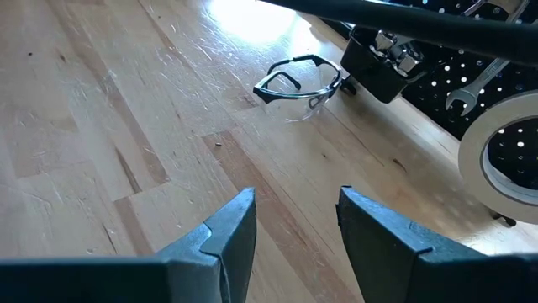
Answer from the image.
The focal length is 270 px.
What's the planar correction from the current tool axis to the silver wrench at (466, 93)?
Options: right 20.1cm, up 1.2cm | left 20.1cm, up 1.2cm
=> right 20.1cm, up 1.2cm
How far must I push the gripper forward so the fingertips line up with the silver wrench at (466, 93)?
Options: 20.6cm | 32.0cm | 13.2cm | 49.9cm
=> 20.6cm
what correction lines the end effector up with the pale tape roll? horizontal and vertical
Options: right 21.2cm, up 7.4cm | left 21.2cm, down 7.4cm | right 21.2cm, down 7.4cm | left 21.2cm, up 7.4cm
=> right 21.2cm, down 7.4cm
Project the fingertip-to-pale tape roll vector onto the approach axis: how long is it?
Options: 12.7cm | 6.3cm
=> 12.7cm
